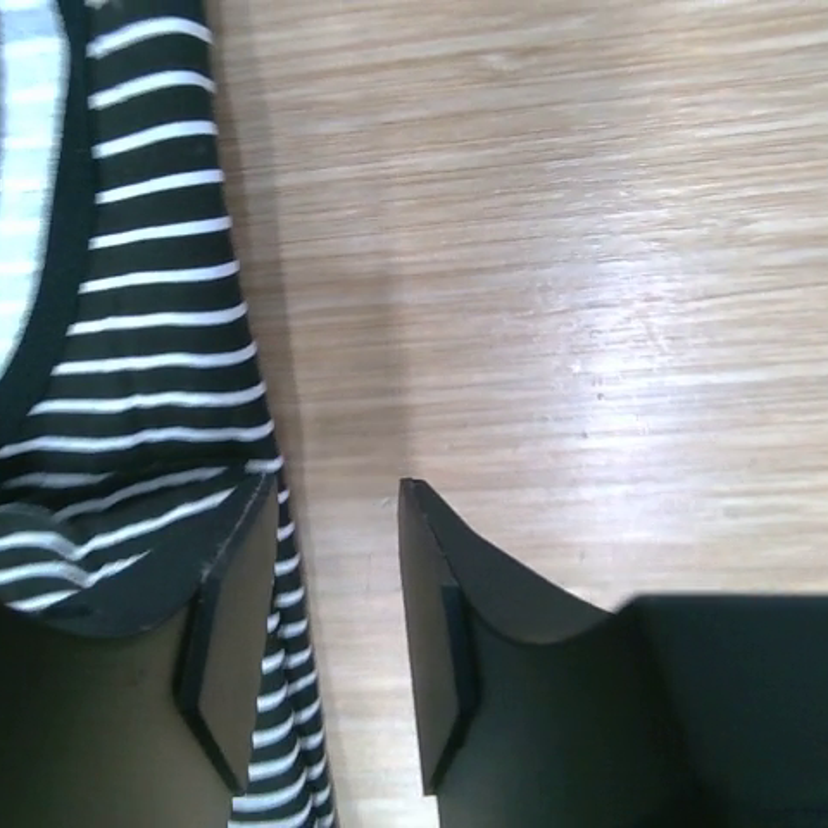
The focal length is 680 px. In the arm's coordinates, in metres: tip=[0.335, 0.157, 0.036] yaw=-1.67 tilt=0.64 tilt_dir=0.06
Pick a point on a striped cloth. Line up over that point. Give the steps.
Striped cloth: pixel (145, 414)
Where the gripper would land: (345, 462)
Offset right in the picture ≈ -0.047 m
Offset up in the picture ≈ 0.014 m
Picture right, in the arm's axes = (cos(yaw), sin(yaw)) = (cos(-1.67), sin(-1.67)) = (-0.099, -0.995)
Picture up, in the arm's axes = (-sin(yaw), cos(yaw)) = (0.995, -0.099)
Move = offset right × picture right + offset up × picture up = -0.047 × (-0.099, -0.995) + 0.014 × (0.995, -0.099) = (0.019, 0.045) m
New position = tip + move = (0.335, 0.157) + (0.019, 0.045) = (0.354, 0.202) m
Distance to move = √(0.019² + 0.045²) = 0.049 m
Lined up before the move (within 0.02 m)? 0.049 ≥ 0.02, so no
